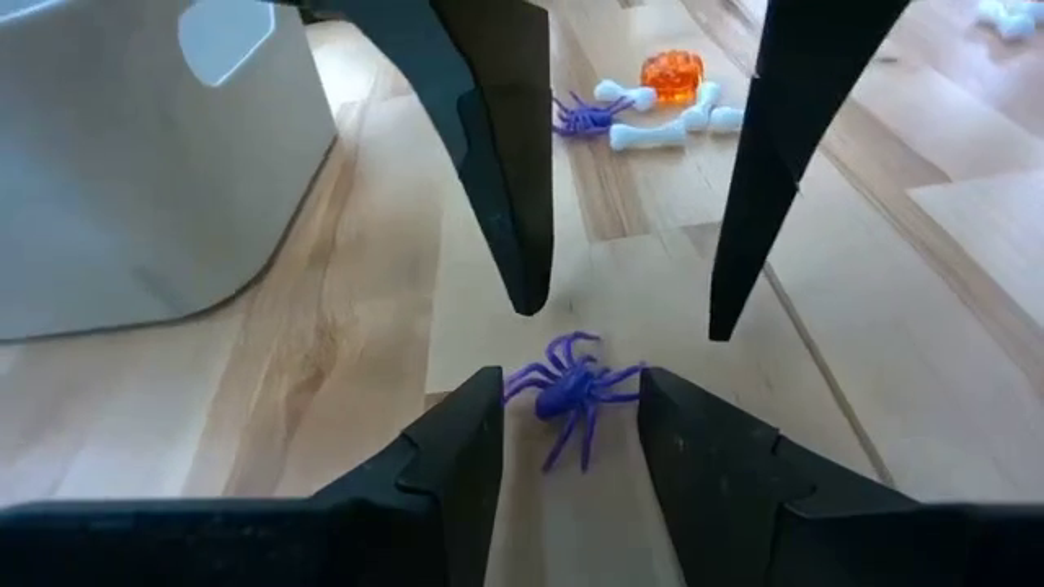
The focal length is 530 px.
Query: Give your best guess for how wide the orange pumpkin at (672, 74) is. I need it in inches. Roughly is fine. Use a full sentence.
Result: The span of the orange pumpkin at (672, 74) from edge to edge is 1in.
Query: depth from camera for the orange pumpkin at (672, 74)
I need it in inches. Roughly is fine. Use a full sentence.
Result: The orange pumpkin at (672, 74) appears at a camera distance of 8in.
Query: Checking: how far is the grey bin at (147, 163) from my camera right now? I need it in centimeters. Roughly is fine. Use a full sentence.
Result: The grey bin at (147, 163) has a depth from the camera of 13cm.
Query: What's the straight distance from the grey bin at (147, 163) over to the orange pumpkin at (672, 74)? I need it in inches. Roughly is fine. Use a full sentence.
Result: Measured point to point, the grey bin at (147, 163) and the orange pumpkin at (672, 74) are 7in apart.
